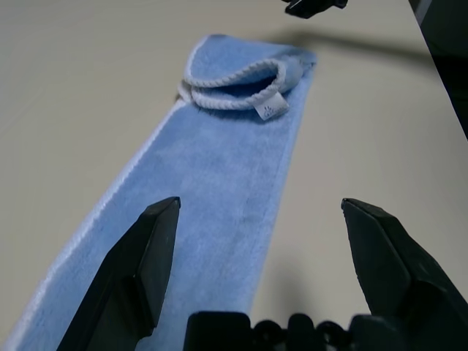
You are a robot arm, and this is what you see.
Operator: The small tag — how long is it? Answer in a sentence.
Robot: At full length, the small tag measures close to 1.1 inches.
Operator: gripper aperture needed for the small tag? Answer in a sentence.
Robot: The width of the small tag is 0.7 inches.
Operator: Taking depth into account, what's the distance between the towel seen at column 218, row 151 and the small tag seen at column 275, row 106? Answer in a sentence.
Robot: Measured in 3D, the distance from the towel seen at column 218, row 151 to the small tag seen at column 275, row 106 is 2.8 inches.
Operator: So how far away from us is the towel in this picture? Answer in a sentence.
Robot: From where the picture was taken, the towel is about 9.5 inches away.
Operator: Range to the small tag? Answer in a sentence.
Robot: Relative to the camera, the small tag sits at a depth of 10.5 inches.
